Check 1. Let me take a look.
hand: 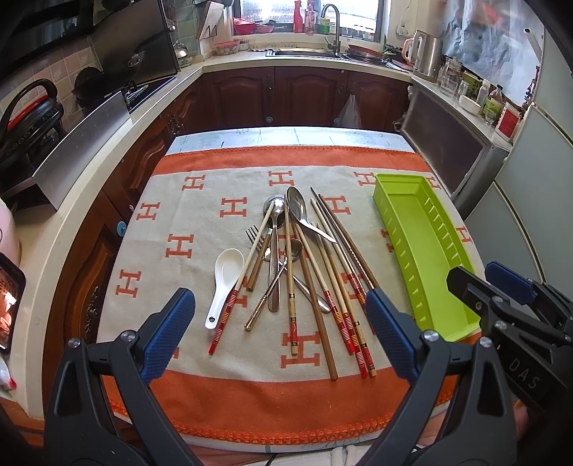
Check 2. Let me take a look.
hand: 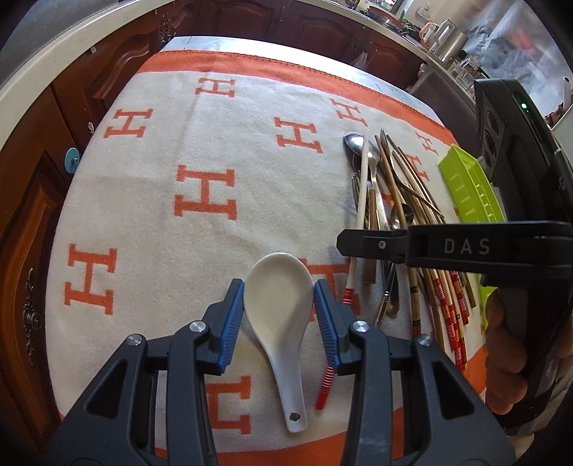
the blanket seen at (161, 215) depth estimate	138 mm
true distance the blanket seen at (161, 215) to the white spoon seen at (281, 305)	100 mm
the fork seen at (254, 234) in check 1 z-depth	334 mm
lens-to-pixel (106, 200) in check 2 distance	129 mm
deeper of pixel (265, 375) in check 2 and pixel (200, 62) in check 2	Pixel (200, 62) in check 2
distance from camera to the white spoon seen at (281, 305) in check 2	115 mm
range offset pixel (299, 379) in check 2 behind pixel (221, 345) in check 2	42 mm
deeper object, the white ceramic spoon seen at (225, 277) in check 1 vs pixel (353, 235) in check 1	Pixel (353, 235) in check 1
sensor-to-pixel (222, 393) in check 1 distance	196 mm
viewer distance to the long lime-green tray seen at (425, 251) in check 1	311 mm
